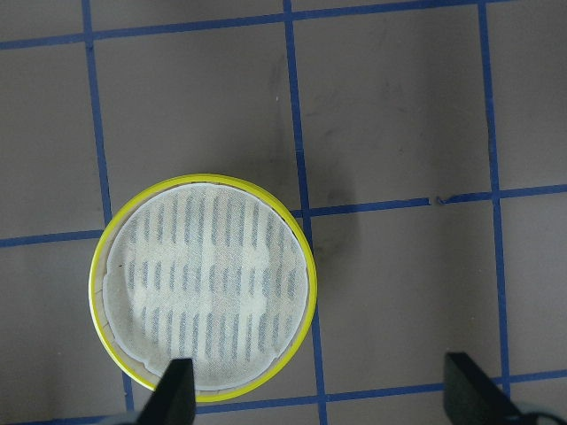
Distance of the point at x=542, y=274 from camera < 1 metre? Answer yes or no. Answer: yes
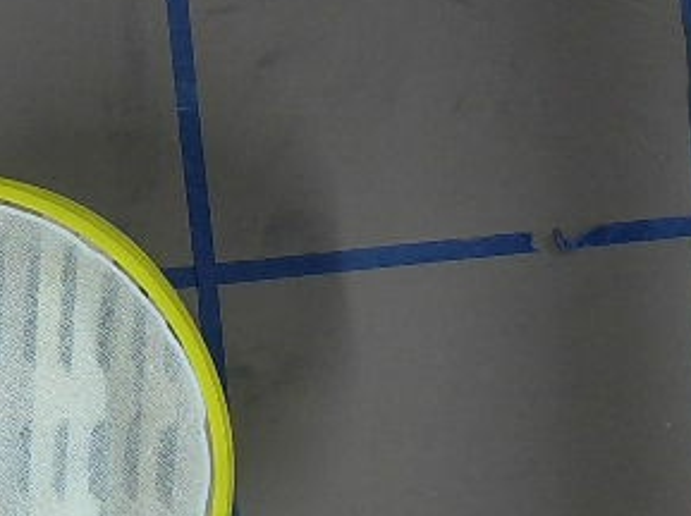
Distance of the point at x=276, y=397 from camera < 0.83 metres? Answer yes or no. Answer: yes
